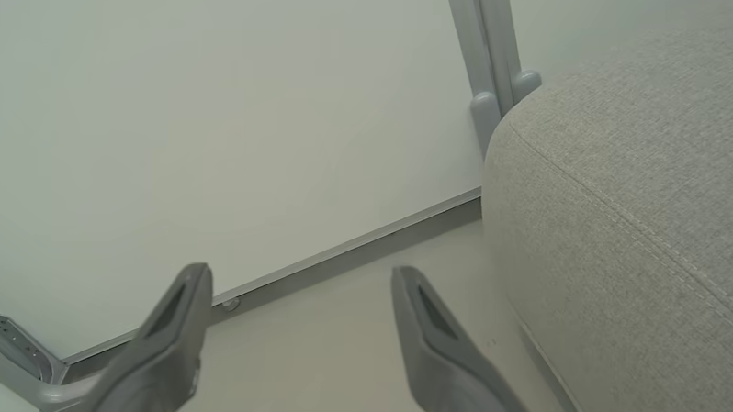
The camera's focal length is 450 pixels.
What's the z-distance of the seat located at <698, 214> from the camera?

28.3 cm

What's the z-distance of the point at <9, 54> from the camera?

57.0 cm

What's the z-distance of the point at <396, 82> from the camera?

71.2 cm

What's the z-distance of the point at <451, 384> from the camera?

8.0 cm

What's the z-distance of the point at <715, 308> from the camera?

25.3 cm

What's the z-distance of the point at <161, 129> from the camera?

66.9 cm

